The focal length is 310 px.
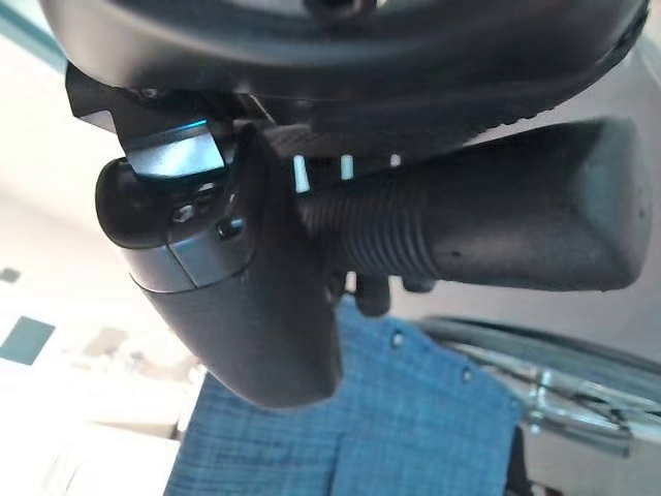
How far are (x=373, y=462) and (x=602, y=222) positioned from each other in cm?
22.5

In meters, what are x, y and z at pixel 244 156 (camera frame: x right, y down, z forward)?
(-0.017, -0.019, 0.060)

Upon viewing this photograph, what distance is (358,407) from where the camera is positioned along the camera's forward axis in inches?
8.44

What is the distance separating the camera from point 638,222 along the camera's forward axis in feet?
0.181

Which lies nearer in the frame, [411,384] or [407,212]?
[407,212]

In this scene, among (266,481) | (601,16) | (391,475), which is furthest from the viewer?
(391,475)

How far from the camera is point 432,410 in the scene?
274mm

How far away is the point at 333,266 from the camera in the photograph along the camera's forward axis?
83 millimetres

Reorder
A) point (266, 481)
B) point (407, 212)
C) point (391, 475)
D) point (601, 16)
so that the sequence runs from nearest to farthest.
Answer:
point (601, 16) < point (407, 212) < point (266, 481) < point (391, 475)

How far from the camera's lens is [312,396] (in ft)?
0.319

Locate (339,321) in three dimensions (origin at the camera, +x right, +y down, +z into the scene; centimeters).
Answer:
(0.6, 4.4, 21.0)

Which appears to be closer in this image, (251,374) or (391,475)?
(251,374)

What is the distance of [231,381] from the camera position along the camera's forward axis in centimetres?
8.6

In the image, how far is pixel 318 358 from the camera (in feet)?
0.291

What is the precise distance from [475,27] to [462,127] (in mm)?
21

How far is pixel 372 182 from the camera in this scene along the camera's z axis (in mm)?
73

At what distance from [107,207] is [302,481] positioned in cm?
18.3

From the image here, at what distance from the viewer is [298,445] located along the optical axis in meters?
0.178

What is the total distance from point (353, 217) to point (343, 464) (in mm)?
190

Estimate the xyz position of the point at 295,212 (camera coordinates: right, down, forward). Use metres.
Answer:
(-0.008, -0.011, 0.074)

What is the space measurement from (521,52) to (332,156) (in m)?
0.048

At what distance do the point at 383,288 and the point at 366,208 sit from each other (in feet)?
0.229

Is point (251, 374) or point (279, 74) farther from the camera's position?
point (251, 374)
